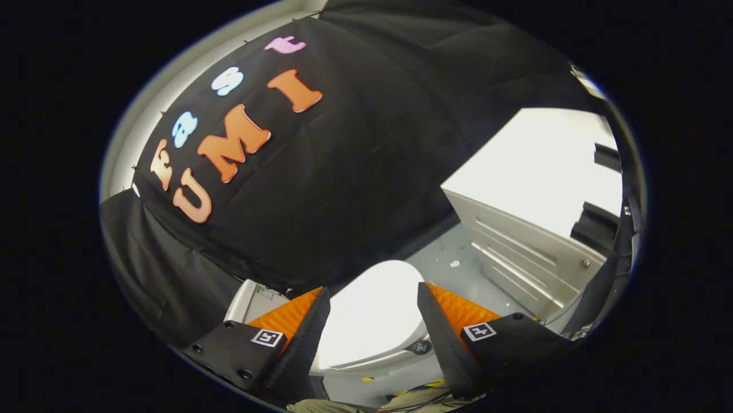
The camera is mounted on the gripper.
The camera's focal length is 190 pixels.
[request] how far away is the surface at (405,219) from the camera in this shot
[reply] ~108.5cm
[request] How far are the surface at (405,219) and the surface at (408,115) from each other?
[reply] ~67.1cm
[request] Does the surface at (410,155) appear closer to the camera than the surface at (257,295) in this picture?
[reply] no
